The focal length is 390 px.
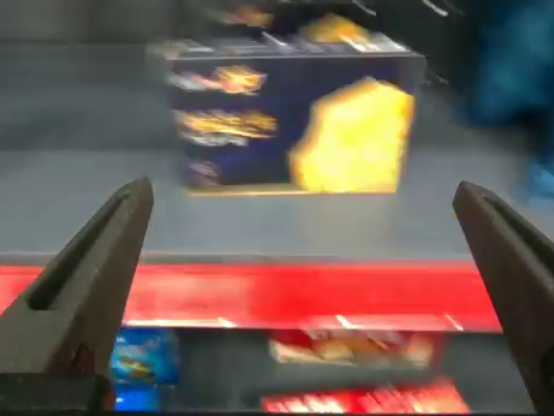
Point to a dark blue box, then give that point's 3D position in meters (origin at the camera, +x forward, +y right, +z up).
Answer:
[292, 114], at (0.292, 0.011, 0.069)

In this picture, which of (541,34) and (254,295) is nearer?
(254,295)

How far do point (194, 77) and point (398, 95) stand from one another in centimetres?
15.0

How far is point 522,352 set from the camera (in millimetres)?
89

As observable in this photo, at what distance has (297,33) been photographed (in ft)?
1.43

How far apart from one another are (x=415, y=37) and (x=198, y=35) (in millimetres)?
263

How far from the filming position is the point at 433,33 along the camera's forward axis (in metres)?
0.48

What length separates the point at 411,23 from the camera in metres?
0.47

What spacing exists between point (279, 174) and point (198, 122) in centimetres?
7.4

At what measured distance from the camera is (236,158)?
0.997 ft

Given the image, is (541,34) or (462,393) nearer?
(541,34)

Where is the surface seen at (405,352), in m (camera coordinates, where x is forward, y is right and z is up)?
(0.607, 0.198, -0.223)

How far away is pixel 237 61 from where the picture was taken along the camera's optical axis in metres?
0.27

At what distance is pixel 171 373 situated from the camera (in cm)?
56.7

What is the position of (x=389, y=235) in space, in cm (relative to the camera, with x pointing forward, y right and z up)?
(27.2, 7.8, -1.9)

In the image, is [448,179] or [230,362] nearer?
[448,179]

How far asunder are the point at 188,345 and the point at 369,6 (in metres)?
0.54

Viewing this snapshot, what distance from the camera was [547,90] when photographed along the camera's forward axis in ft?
1.18
